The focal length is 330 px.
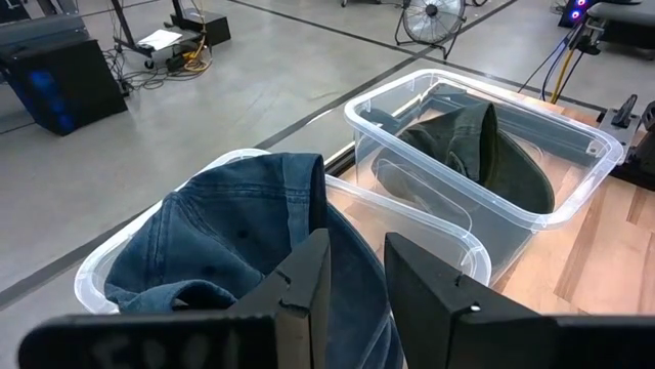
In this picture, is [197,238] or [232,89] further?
[232,89]

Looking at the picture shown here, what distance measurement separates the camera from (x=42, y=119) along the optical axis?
78.91 inches

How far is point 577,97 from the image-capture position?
2.523 m

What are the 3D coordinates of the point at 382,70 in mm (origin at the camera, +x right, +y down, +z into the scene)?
(438, -994, 2801)

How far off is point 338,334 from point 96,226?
5.649 ft

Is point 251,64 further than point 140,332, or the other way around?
point 251,64

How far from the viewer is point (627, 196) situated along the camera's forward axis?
1.646ft

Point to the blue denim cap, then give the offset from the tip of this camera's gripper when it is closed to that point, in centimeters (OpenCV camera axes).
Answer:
(235, 236), offset (-9.3, 2.3, 18.0)

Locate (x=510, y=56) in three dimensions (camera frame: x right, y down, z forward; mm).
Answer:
(1637, -1191, 2993)

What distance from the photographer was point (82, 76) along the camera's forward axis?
2.030 meters

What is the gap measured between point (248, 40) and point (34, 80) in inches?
73.93

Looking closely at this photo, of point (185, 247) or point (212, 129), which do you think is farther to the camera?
point (212, 129)

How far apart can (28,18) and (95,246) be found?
61.66 inches

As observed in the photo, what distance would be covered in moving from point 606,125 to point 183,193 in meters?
0.735

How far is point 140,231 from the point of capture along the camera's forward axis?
24.3 cm

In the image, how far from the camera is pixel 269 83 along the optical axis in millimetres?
2631

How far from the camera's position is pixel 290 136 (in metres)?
2.108

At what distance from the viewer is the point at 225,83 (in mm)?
2627
